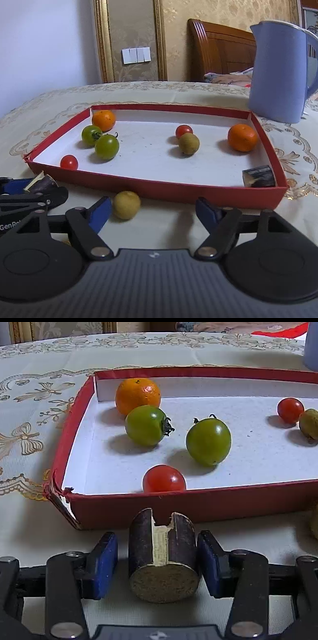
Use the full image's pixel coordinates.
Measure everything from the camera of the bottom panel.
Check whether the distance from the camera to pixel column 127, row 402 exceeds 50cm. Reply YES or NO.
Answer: NO
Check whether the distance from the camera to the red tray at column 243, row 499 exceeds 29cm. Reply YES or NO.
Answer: NO
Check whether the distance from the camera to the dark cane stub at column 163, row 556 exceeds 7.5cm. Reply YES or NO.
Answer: YES
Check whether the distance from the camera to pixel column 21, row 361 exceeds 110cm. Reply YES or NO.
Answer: NO
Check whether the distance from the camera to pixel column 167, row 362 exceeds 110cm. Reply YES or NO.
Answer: NO
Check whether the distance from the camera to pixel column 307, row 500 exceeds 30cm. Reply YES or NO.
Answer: NO
